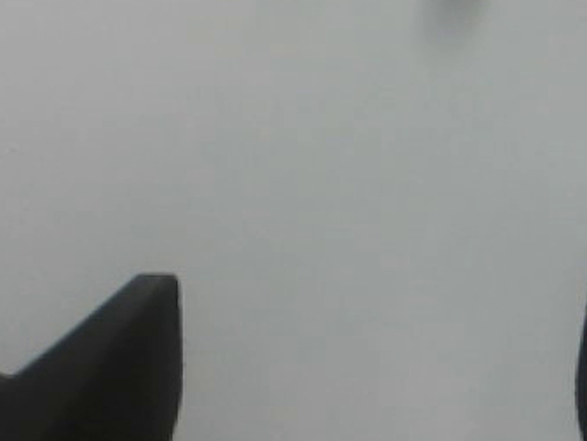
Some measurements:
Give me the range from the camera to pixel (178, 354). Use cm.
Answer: 12.2 centimetres
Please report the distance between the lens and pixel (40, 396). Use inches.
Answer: 3.5 inches
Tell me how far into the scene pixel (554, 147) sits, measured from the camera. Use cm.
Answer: 39.2 centimetres
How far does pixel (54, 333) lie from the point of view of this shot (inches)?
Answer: 14.3 inches
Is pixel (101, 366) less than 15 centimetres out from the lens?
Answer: yes
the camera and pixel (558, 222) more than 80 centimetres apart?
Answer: no
